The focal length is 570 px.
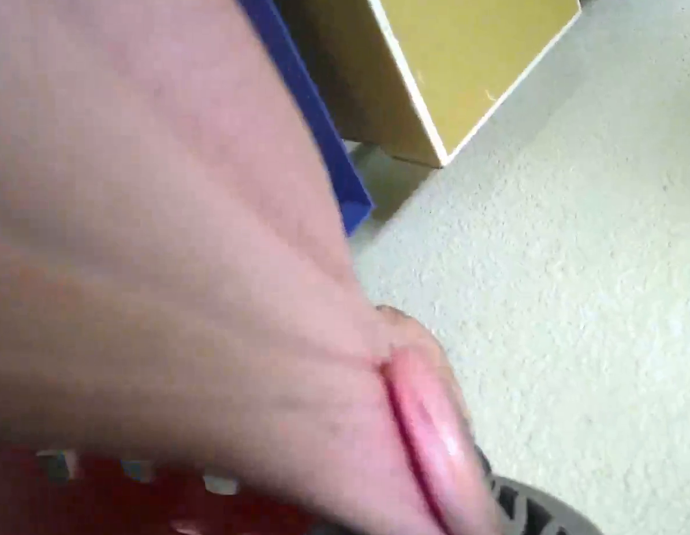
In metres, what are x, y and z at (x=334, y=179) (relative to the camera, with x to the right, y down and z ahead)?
(-0.007, -0.045, 0.291)

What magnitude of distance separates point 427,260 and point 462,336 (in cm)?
6.5

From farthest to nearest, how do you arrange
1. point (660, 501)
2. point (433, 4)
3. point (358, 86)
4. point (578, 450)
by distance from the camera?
point (358, 86)
point (433, 4)
point (578, 450)
point (660, 501)

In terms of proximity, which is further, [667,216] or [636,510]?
[667,216]

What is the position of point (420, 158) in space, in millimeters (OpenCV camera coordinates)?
(35, -55, 279)

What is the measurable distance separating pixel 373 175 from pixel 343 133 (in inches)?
4.38

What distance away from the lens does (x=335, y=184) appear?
293 mm

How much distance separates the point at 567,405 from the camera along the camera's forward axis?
23.8cm

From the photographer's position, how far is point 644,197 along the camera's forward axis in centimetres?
30.0

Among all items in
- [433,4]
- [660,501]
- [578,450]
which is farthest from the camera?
[433,4]

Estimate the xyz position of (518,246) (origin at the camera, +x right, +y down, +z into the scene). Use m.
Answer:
(0.098, -0.014, 0.315)

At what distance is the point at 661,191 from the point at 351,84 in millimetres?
185

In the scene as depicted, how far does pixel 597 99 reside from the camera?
1.238ft

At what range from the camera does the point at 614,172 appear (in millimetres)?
324

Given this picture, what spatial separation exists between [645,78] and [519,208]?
15.0 centimetres

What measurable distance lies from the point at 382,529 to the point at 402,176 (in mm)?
345

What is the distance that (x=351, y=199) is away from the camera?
0.978 ft

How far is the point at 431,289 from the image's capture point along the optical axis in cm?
32.1

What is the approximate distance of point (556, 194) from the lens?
331 millimetres

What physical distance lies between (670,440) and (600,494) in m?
0.04

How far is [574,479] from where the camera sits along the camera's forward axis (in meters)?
0.21

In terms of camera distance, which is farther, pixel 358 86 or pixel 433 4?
pixel 358 86
